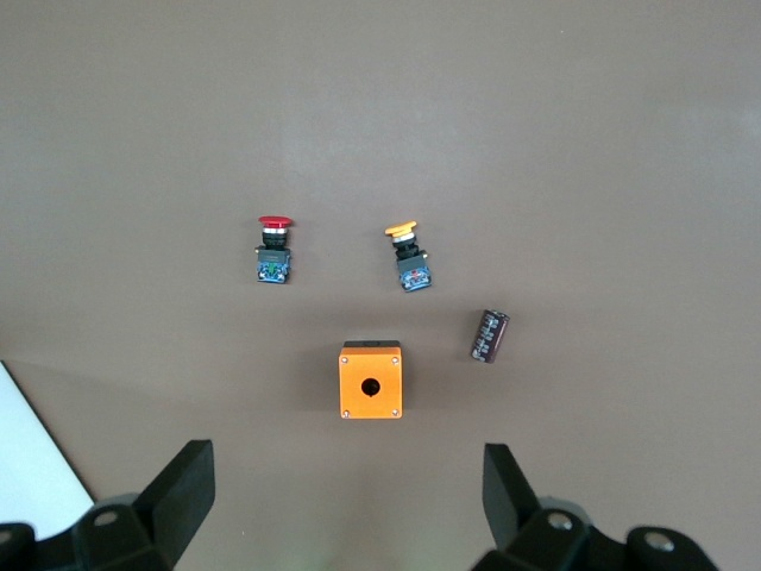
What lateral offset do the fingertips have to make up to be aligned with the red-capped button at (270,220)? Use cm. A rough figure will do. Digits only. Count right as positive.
-12
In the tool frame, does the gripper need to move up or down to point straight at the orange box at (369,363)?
down
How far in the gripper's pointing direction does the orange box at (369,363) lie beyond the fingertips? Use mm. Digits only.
361
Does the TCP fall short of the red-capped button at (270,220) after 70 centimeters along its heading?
Nope.
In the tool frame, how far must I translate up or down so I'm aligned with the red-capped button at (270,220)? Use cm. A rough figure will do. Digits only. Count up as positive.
9
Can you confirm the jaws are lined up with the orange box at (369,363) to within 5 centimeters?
Nope.
